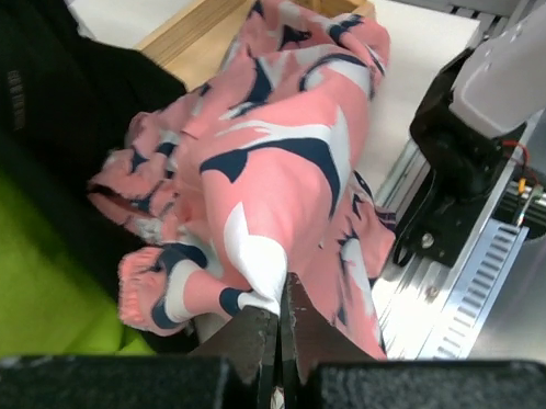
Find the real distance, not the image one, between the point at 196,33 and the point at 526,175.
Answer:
51.0 centimeters
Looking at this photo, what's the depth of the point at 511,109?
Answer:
30.5 centimeters
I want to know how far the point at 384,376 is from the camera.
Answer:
3.2 centimeters
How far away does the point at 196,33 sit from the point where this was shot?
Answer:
67.9 centimeters
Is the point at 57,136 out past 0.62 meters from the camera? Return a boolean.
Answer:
false
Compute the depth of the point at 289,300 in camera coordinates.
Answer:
11.0 centimeters
